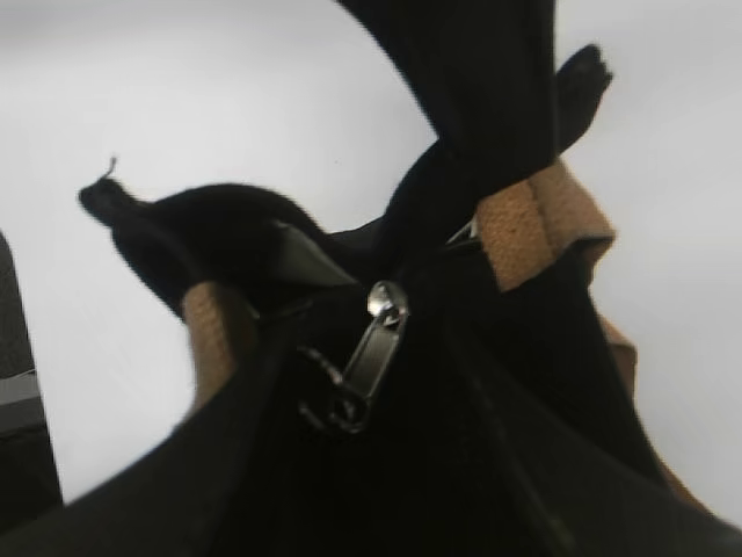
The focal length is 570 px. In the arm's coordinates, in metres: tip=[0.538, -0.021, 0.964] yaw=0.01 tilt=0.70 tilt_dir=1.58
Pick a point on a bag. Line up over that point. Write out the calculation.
Bag: at (475, 451)
Where the gripper would land: (364, 400)
Offset right in the picture ~ 0.017 m
Offset up in the picture ~ -0.013 m
Picture right, in the arm's axes = (cos(yaw), sin(yaw)) = (cos(0.01), sin(0.01)) = (1.000, 0.010)
Picture up, in the arm's axes = (-sin(yaw), cos(yaw)) = (-0.010, 1.000)
Move = offset right * picture right + offset up * picture up = 0.017 * (1.000, 0.010) + (-0.013) * (-0.010, 1.000) = (0.017, -0.013) m
Goal = tip + move = (0.538, -0.021) + (0.017, -0.013) = (0.555, -0.034) m
Distance to move = sqrt(0.017**2 + (-0.013)**2) = 0.021 m
Lined up to begin with (within 0.02 m)? 0.021 >= 0.02, so no
